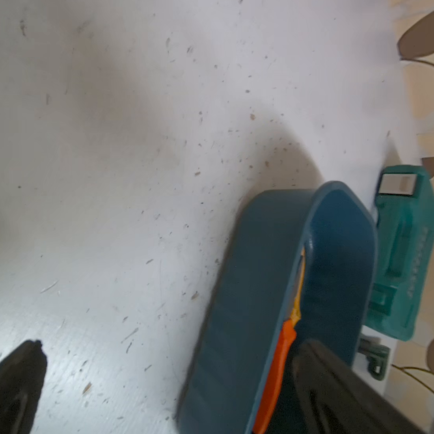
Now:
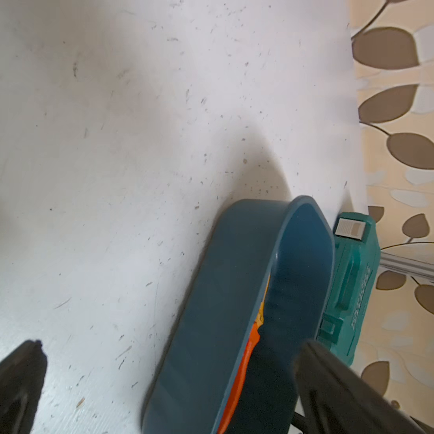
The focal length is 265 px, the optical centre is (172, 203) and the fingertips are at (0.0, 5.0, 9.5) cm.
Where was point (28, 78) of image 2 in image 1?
out of view
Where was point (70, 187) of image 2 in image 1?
[38, 161]
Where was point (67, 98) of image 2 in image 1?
[19, 61]
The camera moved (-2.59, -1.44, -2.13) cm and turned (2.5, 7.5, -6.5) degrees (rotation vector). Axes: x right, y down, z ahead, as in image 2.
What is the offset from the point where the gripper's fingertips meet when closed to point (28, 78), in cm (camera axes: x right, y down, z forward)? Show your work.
In image 1: out of view, so can't triangulate
Estimated depth ≈ 12.5 cm
Right of the camera ≈ -6.8 cm
Down from the camera ≈ -5.5 cm
From the fingertips = (right, down, depth) − fingertips = (-6.8, -5.5, 12.5) − (0.0, 5.0, 9.5) = (-6.8, -10.5, 3.0) cm
If I closed now, would that point be between the fingertips? no
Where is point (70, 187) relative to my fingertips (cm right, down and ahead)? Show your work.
In image 1: (38, 161)
Lens distortion: small
Without the rotation = (38, 161) rotated by (-2.5, -7.5, 6.5) degrees = (-2, 152)
Shift in x = -2 − 70 = -72 px
Pixels from centre = -2 − 172 = -174 px
Depth = (focal length × move right − pixels from centre × move ahead) / shift = (265 × (-2.59) − (-174) × (-2.13)) / (-72) = (-686.35 − 370.62) / (-72) = -1056.97 / (-72) = 14.7 cm
Right of the camera = (x − centre x) × depth / focal length = (70 − 172) × 14.7 / 265 = -5.7 cm
Down from the camera = (y − centre y) × depth / focal length = (187 − 203) × 14.7 / 265 = -0.9 cm
From the fingertips = (right, down, depth) − fingertips = (-5.7, -0.9, 14.7) − (0.0, 5.0, 9.5) = (-5.7, -5.9, 5.2) cm
If I closed now, would that point be between the fingertips? no
